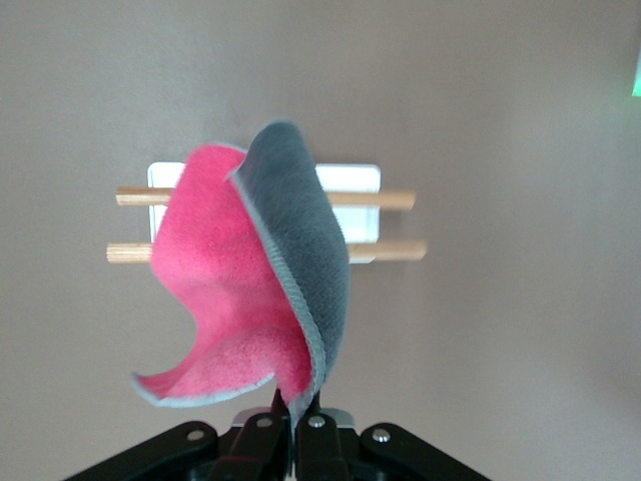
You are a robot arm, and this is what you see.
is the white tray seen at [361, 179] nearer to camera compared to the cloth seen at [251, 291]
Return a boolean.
false
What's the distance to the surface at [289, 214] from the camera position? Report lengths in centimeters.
14.6
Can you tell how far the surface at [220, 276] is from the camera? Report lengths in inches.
6.6
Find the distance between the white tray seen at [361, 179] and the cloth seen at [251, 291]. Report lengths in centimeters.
28.6
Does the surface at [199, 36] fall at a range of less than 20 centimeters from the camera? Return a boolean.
false
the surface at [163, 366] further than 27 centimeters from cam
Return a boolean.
true
